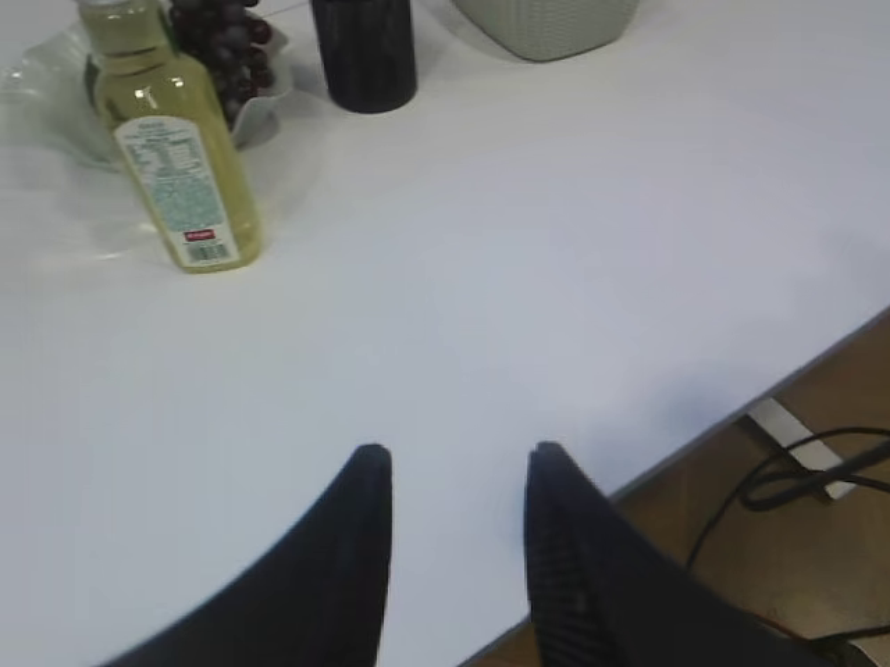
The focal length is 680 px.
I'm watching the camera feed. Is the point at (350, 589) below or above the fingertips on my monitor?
In the photo, the point at (350, 589) is below the fingertips.
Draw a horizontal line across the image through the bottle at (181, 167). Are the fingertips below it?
Yes.
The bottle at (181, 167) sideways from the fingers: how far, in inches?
That's 6.2 inches to the left.
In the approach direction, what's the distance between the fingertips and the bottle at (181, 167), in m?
That'd be 0.301 meters.
